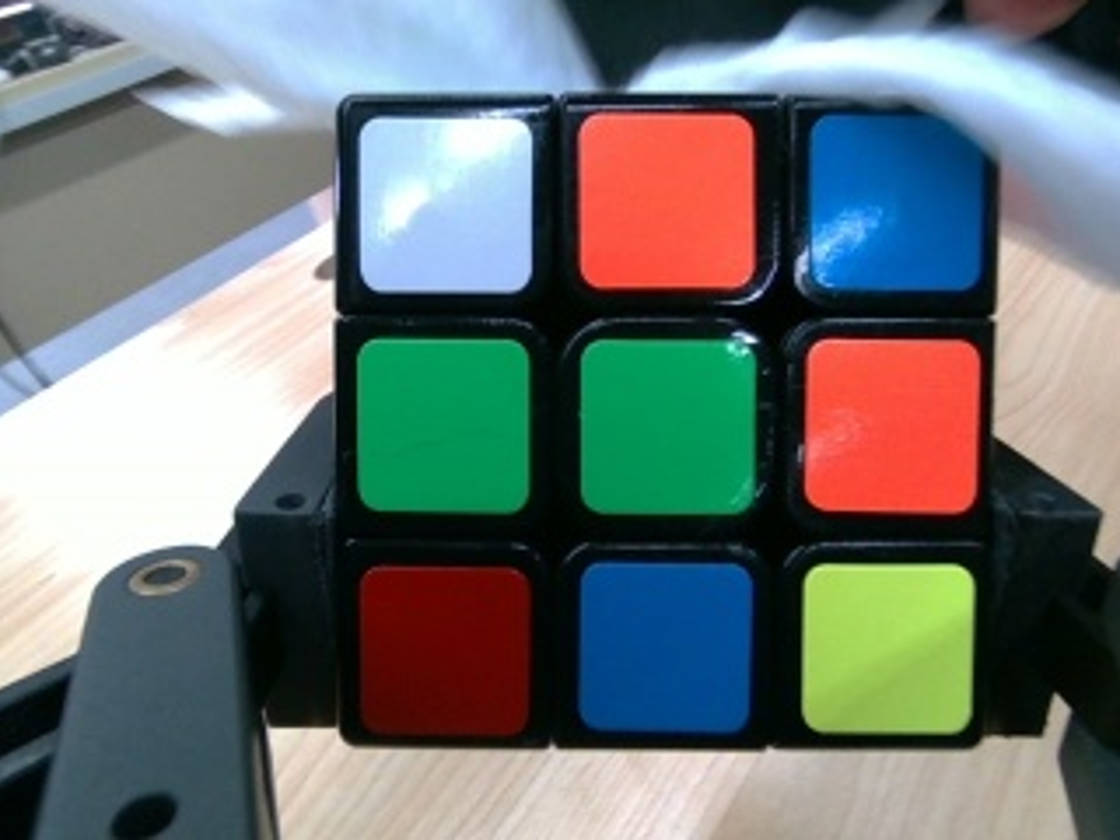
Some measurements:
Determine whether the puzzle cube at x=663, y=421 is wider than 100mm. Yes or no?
No.
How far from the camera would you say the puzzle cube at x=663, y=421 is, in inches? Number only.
2.9
